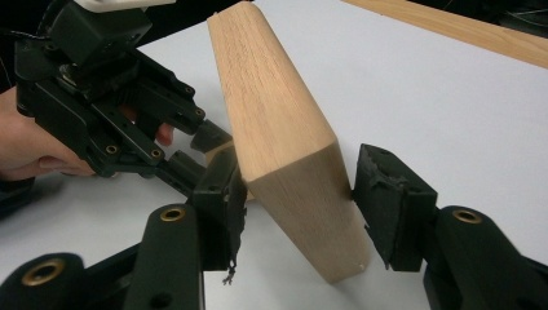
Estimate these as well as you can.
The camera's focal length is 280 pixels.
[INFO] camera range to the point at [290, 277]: 6.8 in
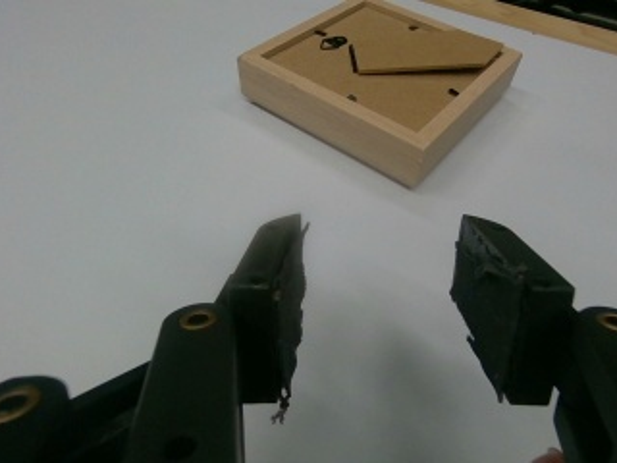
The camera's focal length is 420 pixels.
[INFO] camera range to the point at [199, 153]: 9.0 in
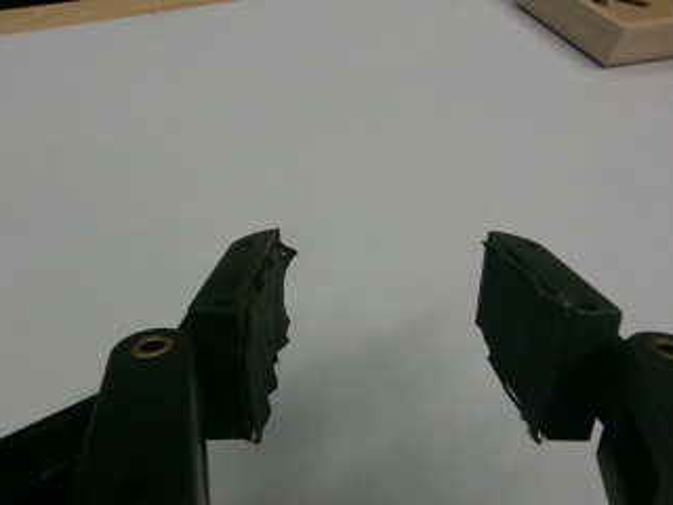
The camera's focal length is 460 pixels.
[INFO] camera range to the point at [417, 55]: 12.6 in
